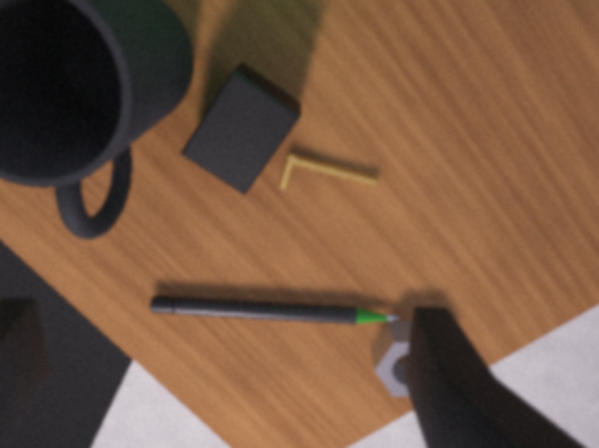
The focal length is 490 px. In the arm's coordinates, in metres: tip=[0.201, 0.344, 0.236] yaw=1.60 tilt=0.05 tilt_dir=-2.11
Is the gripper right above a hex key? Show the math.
Hex key: pixel (322, 167)
Where the gripper would land: (266, 159)
Gap right in the picture ~ 0.030 m
Gap up in the picture ~ -0.002 m
Picture right, in the arm's axes = (cos(yaw), sin(yaw)) = (cos(1.60), sin(1.60)) = (-0.029, 1.000)
Picture up, in the arm's axes = (-sin(yaw), cos(yaw)) = (-1.000, -0.029)
Move = gap right * picture right + gap up * picture up = 0.030 * (-0.029, 1.000) + (-0.002) * (-1.000, -0.029) = (0.001, 0.030) m
Target = tip + move = (0.201, 0.344) + (0.001, 0.030) = (0.202, 0.374) m
Length of the move = sqrt(0.001**2 + 0.030**2) = 0.030 m
Lined up (within 0.02 m)? 0.030 >= 0.02, so no
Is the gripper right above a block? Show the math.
Block: pixel (242, 127)
Where the gripper would land: (266, 159)
Gap right in the picture ~ -0.008 m
Gap up in the picture ~ 0.026 m
Picture right, in the arm's axes = (cos(yaw), sin(yaw)) = (cos(1.60), sin(1.60)) = (-0.029, 1.000)
Picture up, in the arm's axes = (-sin(yaw), cos(yaw)) = (-1.000, -0.029)
Move = gap right * picture right + gap up * picture up = -0.008 * (-0.029, 1.000) + 0.026 * (-1.000, -0.029) = (-0.026, -0.009) m
Target = tip + move = (0.201, 0.344) + (-0.026, -0.009) = (0.175, 0.335) m
Length of the move = sqrt((-0.026)**2 + (-0.009)**2) = 0.028 m
Lined up (within 0.02 m)? 0.028 >= 0.02, so no
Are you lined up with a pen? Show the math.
Pen: pixel (264, 310)
Where the gripper would land: (266, 159)
Gap right in the picture ~ 0.000 m
Gap up in the picture ~ -0.089 m
Picture right, in the arm's axes = (cos(yaw), sin(yaw)) = (cos(1.60), sin(1.60)) = (-0.029, 1.000)
Picture up, in the arm's axes = (-sin(yaw), cos(yaw)) = (-1.000, -0.029)
Move = gap right * picture right + gap up * picture up = 0.000 * (-0.029, 1.000) + (-0.089) * (-1.000, -0.029) = (0.089, 0.003) m
Target = tip + move = (0.201, 0.344) + (0.089, 0.003) = (0.290, 0.347) m
Length of the move = sqrt(0.089**2 + 0.003**2) = 0.089 m
Lined up (within 0.02 m)? 0.089 >= 0.02, so no
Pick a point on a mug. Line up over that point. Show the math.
Mug: pixel (52, 80)
Where the gripper would land: (266, 159)
Gap right in the picture ~ -0.102 m
Gap up in the picture ~ 0.042 m
Picture right, in the arm's axes = (cos(yaw), sin(yaw)) = (cos(1.60), sin(1.60)) = (-0.029, 1.000)
Picture up, in the arm's axes = (-sin(yaw), cos(yaw)) = (-1.000, -0.029)
Move = gap right * picture right + gap up * picture up = -0.102 * (-0.029, 1.000) + 0.042 * (-1.000, -0.029) = (-0.039, -0.103) m
Target = tip + move = (0.201, 0.344) + (-0.039, -0.103) = (0.162, 0.241) m
Length of the move = sqrt((-0.039)**2 + (-0.103)**2) = 0.110 m
Lined up already (within 0.02 m)? 0.110 >= 0.02, so no
